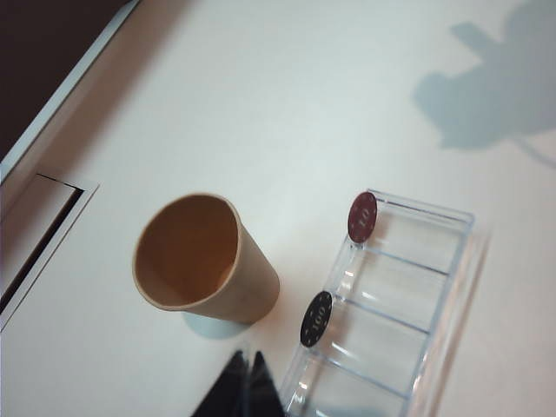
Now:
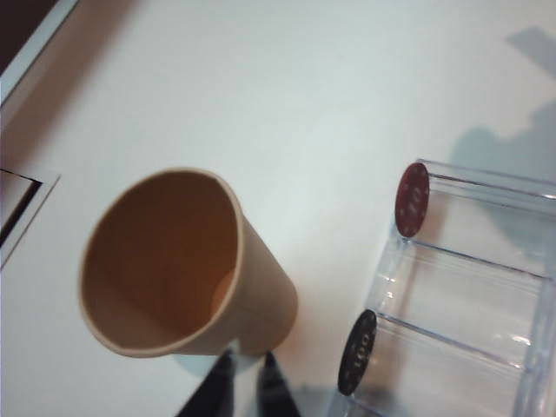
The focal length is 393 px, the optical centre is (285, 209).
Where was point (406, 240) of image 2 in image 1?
[357, 245]
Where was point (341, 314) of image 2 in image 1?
[310, 296]
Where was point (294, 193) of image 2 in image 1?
[282, 207]
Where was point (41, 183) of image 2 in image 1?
[83, 191]
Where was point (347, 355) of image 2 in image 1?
[306, 319]
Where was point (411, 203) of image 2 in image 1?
[361, 220]
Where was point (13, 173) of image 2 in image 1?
[58, 181]
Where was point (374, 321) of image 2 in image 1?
[330, 299]
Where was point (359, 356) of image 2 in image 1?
[316, 321]
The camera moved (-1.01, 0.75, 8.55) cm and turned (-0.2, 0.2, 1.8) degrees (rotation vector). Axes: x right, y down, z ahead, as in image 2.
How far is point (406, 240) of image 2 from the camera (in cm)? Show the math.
Same point in image 1: (357, 245)
Lens distortion: small
Without the rotation = (357, 245) rotated by (0.2, -0.2, -1.8) degrees = (357, 241)
Shift in x = 357 - 406 = -49 px
Pixels from centre = 357 - 285 = 72 px
Depth = (focal length * move right - pixels from centre * move ahead) / shift = (393 * (-1.01) - 72 * 8.55) / (-49) = (-396.93 - 615.6) / (-49) = -1012.53 / (-49) = 20.7 cm
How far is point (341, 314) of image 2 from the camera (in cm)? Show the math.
Same point in image 1: (310, 296)
Lens distortion: small
Without the rotation = (310, 296) rotated by (0.2, -0.2, -1.8) degrees = (311, 294)
Shift in x = 311 - 341 = -30 px
Pixels from centre = 311 - 285 = 26 px
Depth = (focal length * move right - pixels from centre * move ahead) / shift = (393 * (-1.01) - 26 * 8.55) / (-30) = (-396.93 - 222.3) / (-30) = -619.23 / (-30) = 20.6 cm
